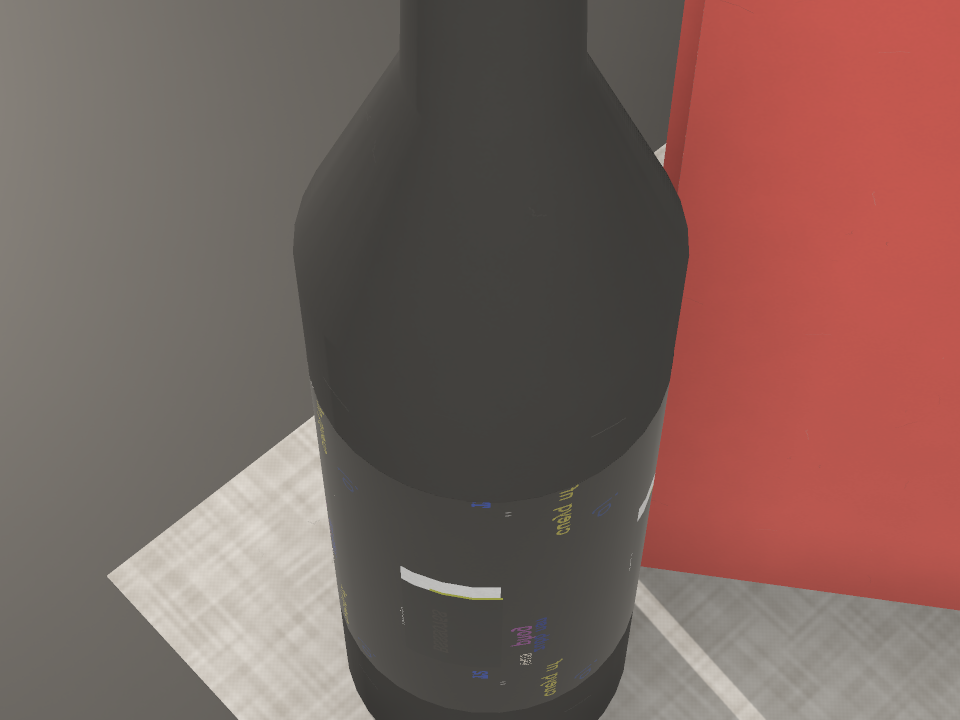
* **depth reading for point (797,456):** 49.4 cm.
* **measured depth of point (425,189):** 34.5 cm.
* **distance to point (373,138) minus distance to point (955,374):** -10.0 cm.
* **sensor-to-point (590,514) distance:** 41.7 cm.
